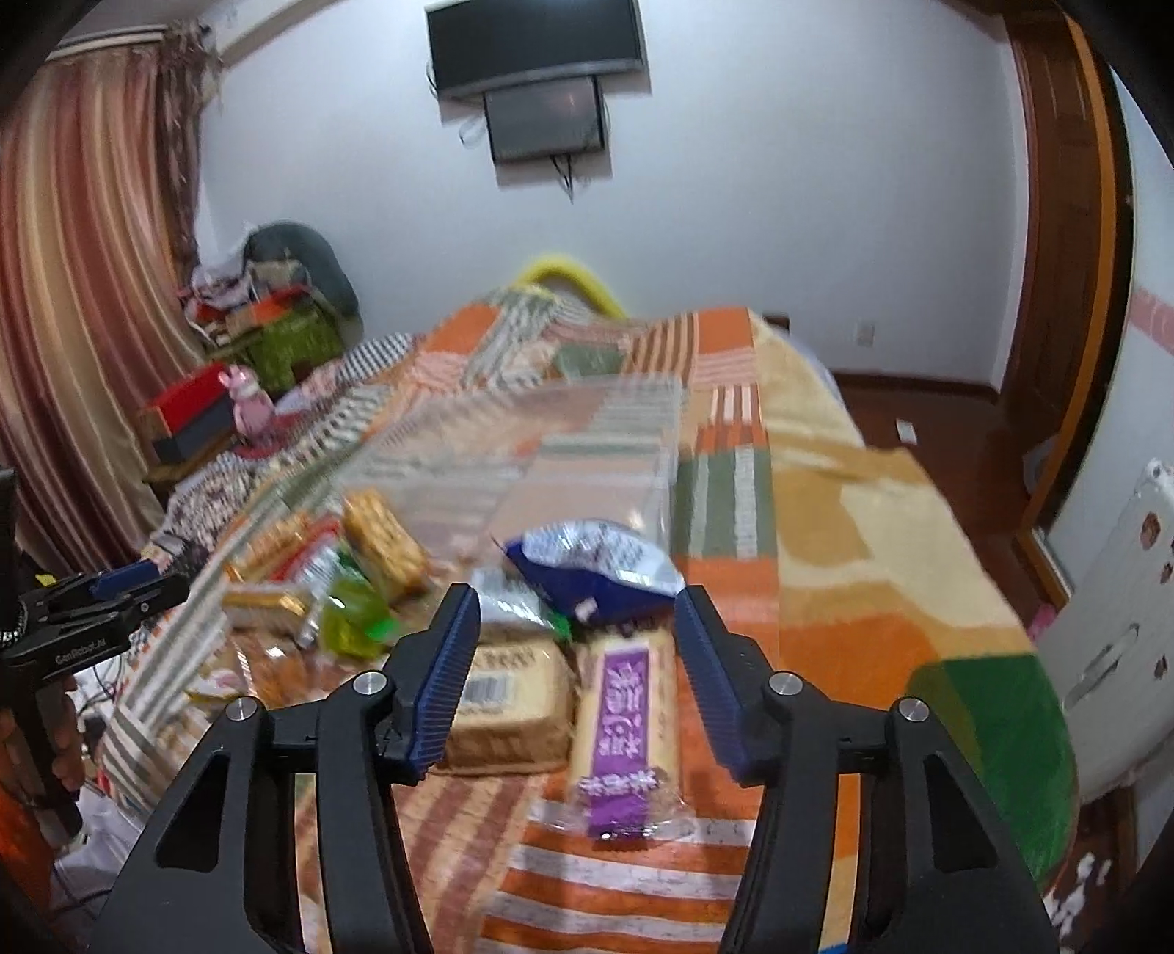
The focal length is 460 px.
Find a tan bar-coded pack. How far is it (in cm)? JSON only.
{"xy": [505, 697], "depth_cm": 18.3}
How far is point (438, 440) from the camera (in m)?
0.52
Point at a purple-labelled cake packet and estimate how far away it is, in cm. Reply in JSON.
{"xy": [627, 720], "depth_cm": 17.1}
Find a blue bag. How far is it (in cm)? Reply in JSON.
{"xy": [594, 566], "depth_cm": 22.9}
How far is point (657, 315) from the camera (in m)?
1.63
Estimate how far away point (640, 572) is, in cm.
22.3
